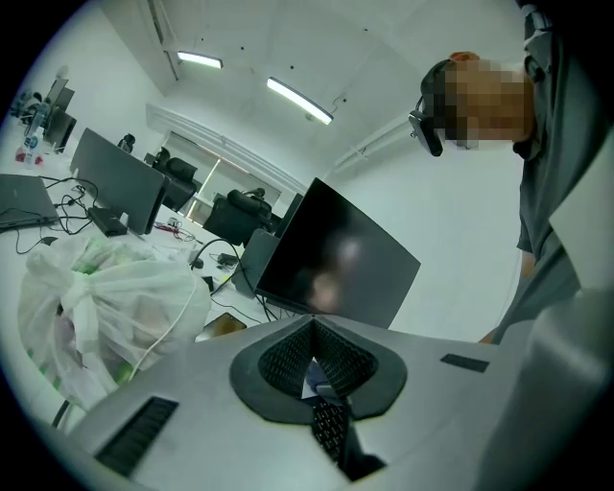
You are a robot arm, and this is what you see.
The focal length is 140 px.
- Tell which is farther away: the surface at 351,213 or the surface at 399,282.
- The surface at 399,282
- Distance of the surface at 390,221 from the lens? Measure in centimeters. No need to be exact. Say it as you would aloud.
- One hundred thirty-nine centimetres
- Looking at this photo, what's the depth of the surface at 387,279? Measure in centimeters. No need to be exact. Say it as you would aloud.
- Fifty-one centimetres
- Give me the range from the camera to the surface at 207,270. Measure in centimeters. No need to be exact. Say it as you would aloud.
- Forty-five centimetres
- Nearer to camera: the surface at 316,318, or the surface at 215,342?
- The surface at 215,342
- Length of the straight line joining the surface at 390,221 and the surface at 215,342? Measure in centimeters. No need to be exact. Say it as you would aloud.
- One hundred sixty-four centimetres
